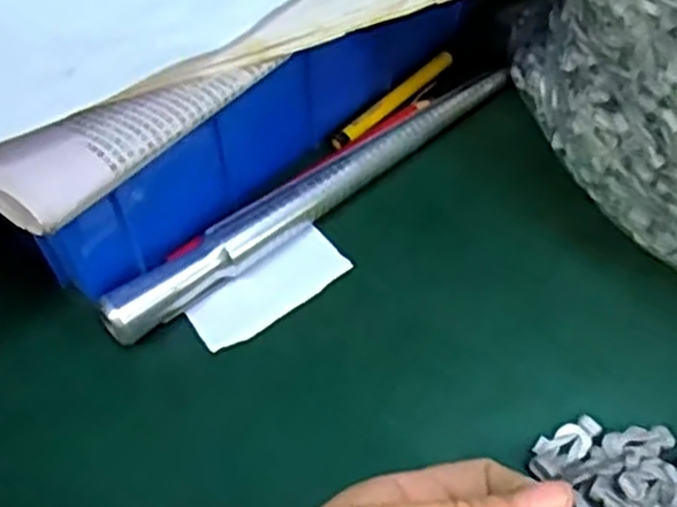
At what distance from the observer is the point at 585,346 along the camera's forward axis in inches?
14.11

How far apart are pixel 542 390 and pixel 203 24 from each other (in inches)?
8.05

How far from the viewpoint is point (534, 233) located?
39.3 centimetres

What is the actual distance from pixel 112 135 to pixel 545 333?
0.203m

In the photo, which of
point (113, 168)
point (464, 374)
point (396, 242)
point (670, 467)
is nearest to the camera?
point (113, 168)

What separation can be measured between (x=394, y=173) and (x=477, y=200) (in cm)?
4.3

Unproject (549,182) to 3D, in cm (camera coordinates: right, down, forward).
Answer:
(10.5, -3.6, 41.1)

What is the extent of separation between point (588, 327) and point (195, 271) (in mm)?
177

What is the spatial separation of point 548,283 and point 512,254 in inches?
0.84

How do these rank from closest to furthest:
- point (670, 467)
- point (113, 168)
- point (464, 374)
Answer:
point (113, 168) → point (670, 467) → point (464, 374)

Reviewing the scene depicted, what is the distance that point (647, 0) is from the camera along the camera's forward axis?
0.899 feet

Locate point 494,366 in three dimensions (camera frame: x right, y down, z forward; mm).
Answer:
(67, 49, 350)

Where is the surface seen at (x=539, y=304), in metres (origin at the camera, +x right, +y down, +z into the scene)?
(0.091, 0.023, 0.372)

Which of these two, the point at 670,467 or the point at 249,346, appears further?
the point at 249,346

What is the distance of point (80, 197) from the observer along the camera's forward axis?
0.275 meters

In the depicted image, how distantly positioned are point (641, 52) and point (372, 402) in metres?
0.169

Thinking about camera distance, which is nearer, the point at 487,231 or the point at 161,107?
the point at 161,107

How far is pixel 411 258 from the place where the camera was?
380mm

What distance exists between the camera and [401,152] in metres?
0.409

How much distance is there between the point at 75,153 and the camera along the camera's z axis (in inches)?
10.98

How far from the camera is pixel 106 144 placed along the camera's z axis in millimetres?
284

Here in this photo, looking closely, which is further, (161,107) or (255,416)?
(255,416)

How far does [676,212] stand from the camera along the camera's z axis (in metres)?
0.317
